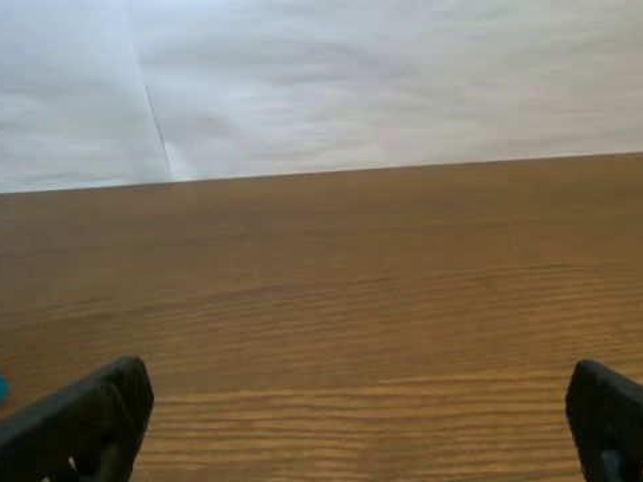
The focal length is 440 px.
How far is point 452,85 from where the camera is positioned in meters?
0.564

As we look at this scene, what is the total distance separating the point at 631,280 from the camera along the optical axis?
37.4 centimetres

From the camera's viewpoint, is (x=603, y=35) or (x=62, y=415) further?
(x=603, y=35)

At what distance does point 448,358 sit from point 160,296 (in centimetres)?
26.6

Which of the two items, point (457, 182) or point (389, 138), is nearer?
point (457, 182)

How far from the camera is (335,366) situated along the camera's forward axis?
1.069ft

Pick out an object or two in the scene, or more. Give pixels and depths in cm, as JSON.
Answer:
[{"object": "white backdrop", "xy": [438, 79], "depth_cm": 56.1}]

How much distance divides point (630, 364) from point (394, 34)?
0.438 m

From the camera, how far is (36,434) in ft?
0.235

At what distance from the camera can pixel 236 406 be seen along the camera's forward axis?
0.305 m

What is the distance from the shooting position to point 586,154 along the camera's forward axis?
24.09 inches

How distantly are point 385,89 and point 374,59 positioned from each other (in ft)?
0.129

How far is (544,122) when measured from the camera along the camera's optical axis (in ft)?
1.926

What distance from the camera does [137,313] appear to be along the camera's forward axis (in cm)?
40.1

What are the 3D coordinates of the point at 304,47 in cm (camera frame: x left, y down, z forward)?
(2.0, -23.9, 54.7)

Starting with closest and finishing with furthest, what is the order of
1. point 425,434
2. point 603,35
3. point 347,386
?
point 425,434
point 347,386
point 603,35

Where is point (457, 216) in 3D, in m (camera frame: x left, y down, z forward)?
(-0.158, -0.029, 0.499)

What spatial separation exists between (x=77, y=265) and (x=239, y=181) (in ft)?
0.769
